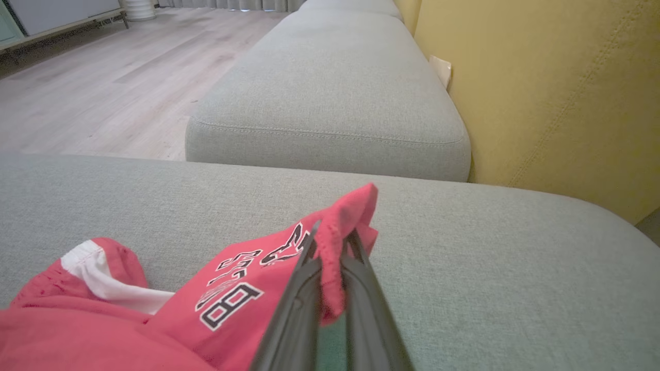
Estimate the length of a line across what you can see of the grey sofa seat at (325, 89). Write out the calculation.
Physical size ~ 49.7 cm
Endpoints: (218, 82), (450, 99)
Apparent size = sqrt((450 - 218)**2 + (99 - 82)**2) = 233 px
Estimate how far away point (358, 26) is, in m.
0.878
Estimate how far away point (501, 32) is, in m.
0.456
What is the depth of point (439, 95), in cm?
54.7
